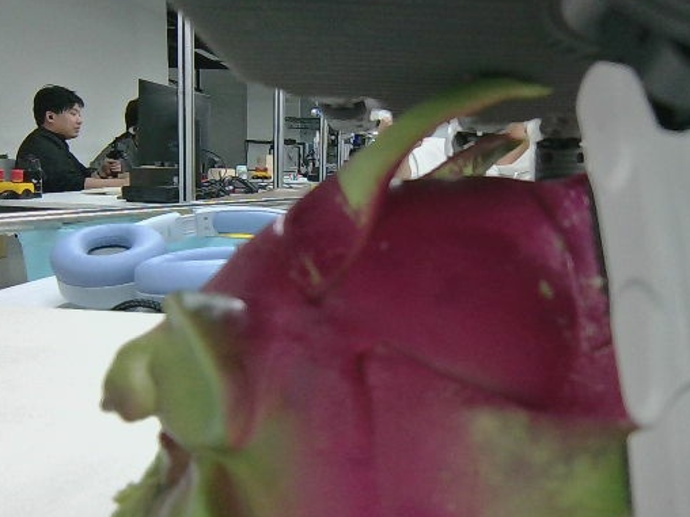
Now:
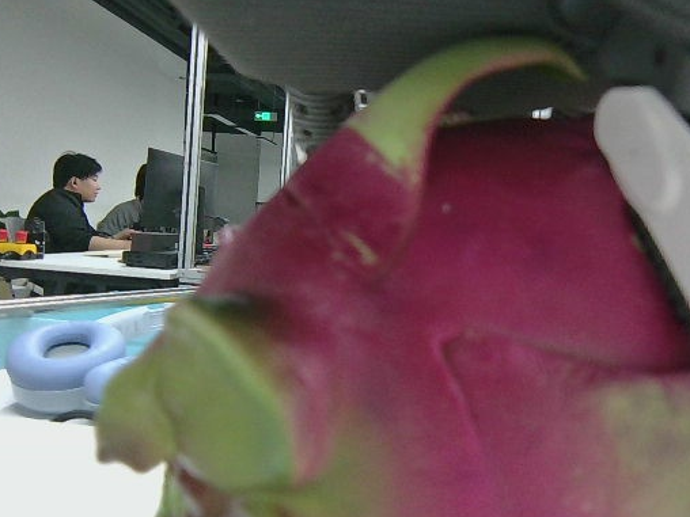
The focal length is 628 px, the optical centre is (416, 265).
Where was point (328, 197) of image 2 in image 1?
moved
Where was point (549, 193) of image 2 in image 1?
moved
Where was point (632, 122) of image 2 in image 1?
moved
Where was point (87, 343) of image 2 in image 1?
[127, 245]
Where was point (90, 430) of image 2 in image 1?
[149, 317]
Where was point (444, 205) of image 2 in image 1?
moved
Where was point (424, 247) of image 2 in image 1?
moved
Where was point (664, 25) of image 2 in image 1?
on the gripper
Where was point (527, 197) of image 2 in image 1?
moved
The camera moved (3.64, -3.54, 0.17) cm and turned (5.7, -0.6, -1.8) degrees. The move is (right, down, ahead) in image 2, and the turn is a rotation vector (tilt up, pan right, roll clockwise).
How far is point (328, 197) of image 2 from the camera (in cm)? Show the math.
Same point in image 1: it moved, so can't triangulate
Estimated depth ≈ 7.8 cm
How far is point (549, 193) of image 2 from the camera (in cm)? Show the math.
Same point in image 1: it moved, so can't triangulate
Estimated depth ≈ 8.3 cm
